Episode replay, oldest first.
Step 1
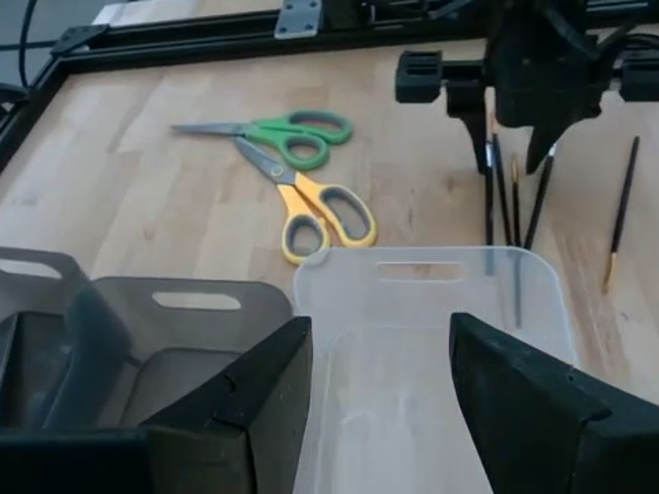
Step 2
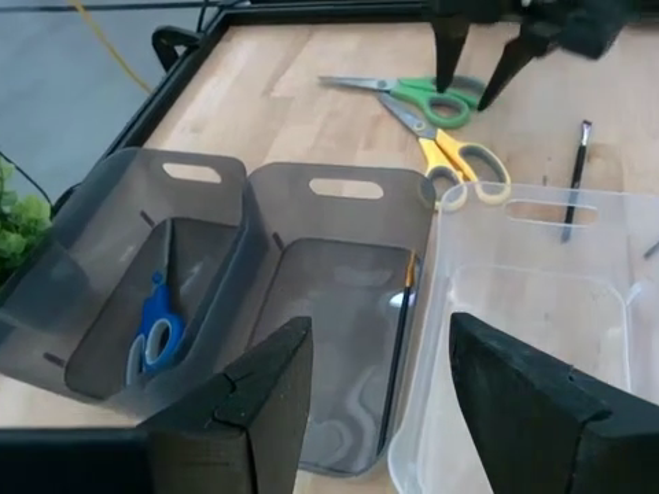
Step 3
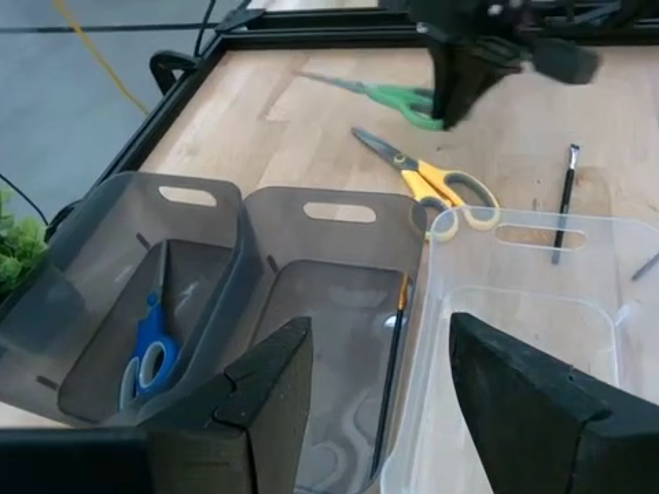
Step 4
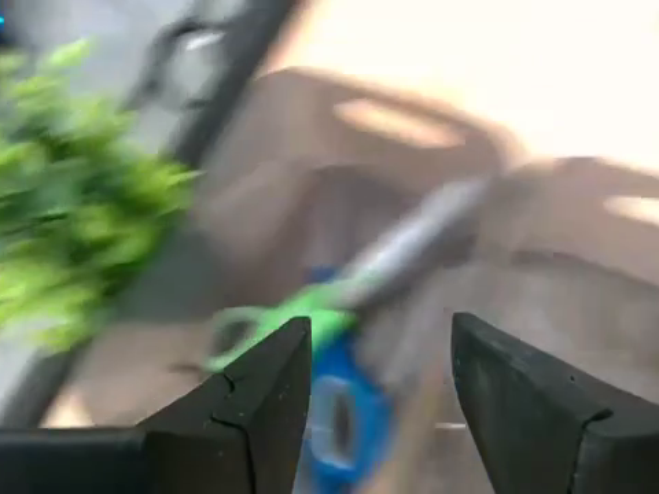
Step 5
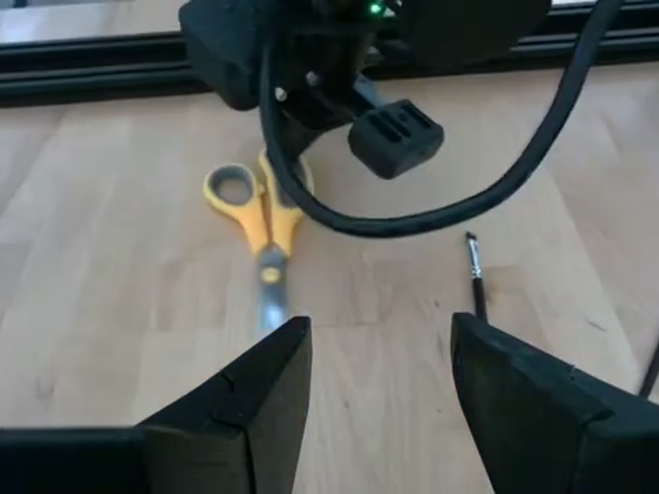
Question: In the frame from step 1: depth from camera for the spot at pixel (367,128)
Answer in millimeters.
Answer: 431

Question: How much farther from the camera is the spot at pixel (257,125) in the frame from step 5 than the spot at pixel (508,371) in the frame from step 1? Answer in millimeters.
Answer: 292

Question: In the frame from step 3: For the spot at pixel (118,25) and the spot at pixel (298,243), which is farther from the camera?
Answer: spot at pixel (118,25)

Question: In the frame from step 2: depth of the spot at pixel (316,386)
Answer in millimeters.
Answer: 308

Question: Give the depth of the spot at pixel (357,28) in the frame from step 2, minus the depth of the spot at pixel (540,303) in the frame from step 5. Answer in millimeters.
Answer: 306

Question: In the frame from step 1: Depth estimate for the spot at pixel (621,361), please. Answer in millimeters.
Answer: 269

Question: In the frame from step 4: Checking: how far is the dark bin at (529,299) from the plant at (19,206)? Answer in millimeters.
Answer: 234

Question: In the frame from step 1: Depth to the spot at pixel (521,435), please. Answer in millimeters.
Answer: 72

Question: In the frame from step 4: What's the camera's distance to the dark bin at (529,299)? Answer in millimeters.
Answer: 229

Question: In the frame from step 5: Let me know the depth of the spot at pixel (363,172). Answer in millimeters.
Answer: 333

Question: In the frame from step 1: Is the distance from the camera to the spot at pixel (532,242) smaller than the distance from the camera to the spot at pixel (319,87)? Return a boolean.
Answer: True

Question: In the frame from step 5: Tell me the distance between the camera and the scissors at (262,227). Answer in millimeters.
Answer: 302

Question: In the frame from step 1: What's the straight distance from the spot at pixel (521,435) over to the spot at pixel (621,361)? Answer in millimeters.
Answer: 251

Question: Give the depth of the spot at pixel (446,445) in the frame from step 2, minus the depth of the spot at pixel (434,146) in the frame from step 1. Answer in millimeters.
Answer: -133

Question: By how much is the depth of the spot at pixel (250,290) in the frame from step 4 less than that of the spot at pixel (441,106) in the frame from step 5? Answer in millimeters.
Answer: 93

